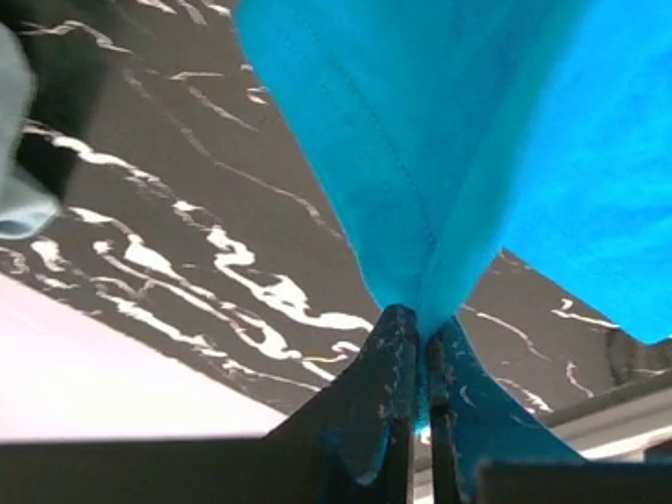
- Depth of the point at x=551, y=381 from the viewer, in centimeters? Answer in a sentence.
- The distance between the lens and the point at x=551, y=381 is 32.8 centimeters.
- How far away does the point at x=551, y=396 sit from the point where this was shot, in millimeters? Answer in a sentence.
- The distance between the lens and the point at x=551, y=396 is 92 millimeters.
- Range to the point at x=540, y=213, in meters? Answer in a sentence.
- The point at x=540, y=213 lies at roughly 0.235 meters from the camera.
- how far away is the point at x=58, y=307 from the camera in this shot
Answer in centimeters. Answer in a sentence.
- The depth of the point at x=58, y=307 is 37.8 centimeters.
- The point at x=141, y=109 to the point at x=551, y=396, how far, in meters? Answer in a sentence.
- Going straight from the point at x=141, y=109 to the point at x=551, y=396 covers 0.200 meters.
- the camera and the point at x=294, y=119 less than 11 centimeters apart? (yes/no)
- No
